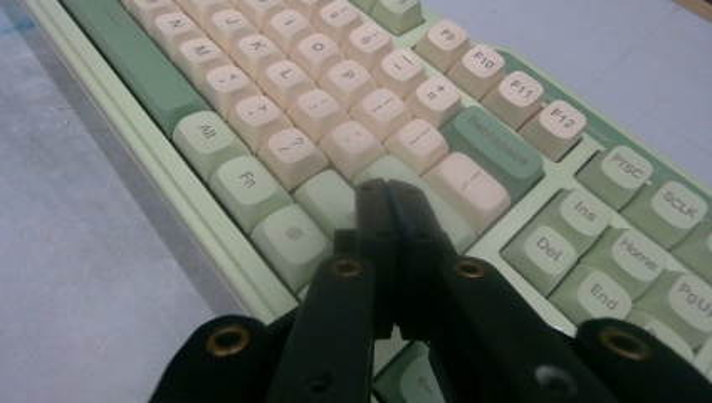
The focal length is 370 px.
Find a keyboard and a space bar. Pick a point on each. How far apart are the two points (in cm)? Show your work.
Keyboard: pixel (272, 101), depth ≈ 13.5 cm
Space bar: pixel (167, 96), depth ≈ 12.5 cm
Offset across the image ≈ 3.4 cm
Depth offset = 13.5 - 12.5 = 1.0 cm
Straight-line distance = √(offset across the image² + depth offset²) = √(3.4² + 1.0²) = 3.5 cm
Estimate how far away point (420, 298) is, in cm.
7.7
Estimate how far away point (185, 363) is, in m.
0.054
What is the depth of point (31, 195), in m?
0.129
